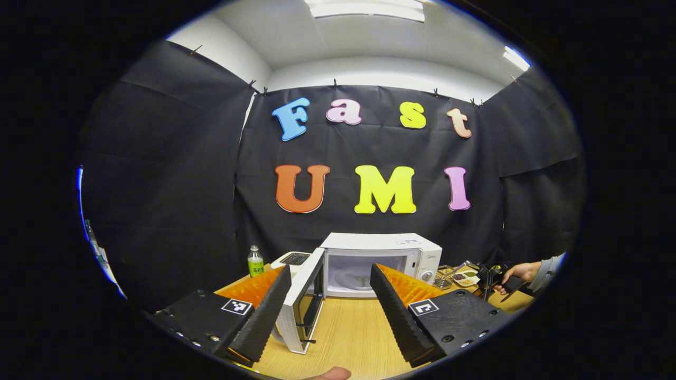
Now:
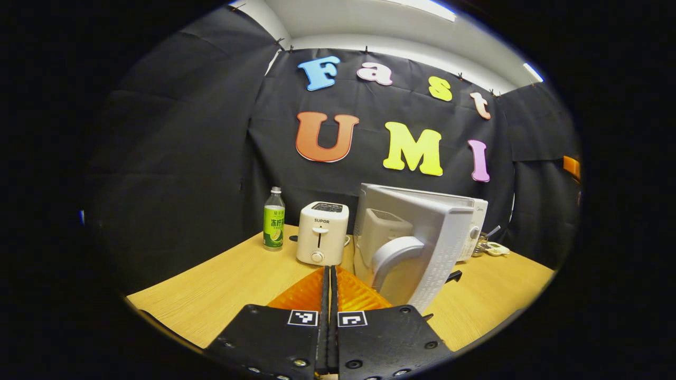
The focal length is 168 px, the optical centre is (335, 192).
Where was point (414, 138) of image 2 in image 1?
[384, 178]
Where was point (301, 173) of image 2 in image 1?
[283, 223]
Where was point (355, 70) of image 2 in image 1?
[325, 112]
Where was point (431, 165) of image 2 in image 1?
[403, 204]
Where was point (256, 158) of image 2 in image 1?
[245, 210]
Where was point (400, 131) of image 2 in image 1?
[370, 174]
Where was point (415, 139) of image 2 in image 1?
[386, 180]
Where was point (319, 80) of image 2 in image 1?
[292, 128]
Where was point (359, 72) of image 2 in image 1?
[328, 113]
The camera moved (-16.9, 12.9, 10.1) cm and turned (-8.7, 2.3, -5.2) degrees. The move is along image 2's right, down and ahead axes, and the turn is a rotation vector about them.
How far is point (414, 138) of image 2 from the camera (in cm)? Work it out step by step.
Same point in image 1: (384, 178)
Lens distortion: too large to triangulate
Estimated depth: about 79.8 cm
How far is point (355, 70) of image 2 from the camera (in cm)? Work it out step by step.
Same point in image 1: (325, 112)
Lens distortion: too large to triangulate
Estimated depth: about 77.6 cm
